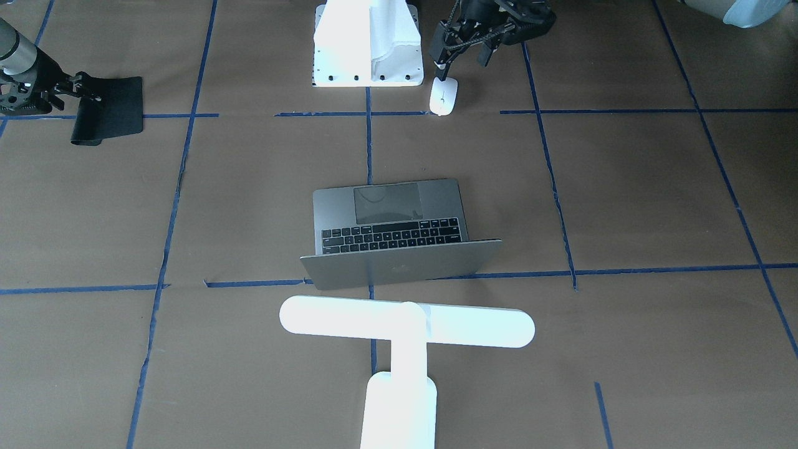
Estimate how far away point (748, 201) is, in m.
0.950
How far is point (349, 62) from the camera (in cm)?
104.0
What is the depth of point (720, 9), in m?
0.724
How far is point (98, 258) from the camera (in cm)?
82.5
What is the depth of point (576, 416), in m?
0.746
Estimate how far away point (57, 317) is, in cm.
78.3
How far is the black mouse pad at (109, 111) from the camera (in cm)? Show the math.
Opposite edges: (76, 112), (142, 110)
Physical size ≈ 14.2 cm
Apparent size = √((142 - 76)² + (112 - 110)²) = 66 px
Focal length ≈ 430 px
Depth = focal length × physical size / apparent size = 430 × 14.2 / 66 = 92.5 cm
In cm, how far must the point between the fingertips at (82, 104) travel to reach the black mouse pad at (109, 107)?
5.0
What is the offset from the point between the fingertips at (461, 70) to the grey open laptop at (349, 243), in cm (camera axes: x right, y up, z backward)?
-20.4, -29.8, -12.2
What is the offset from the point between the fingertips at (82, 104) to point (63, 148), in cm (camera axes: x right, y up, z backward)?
-2.3, -10.1, 2.4
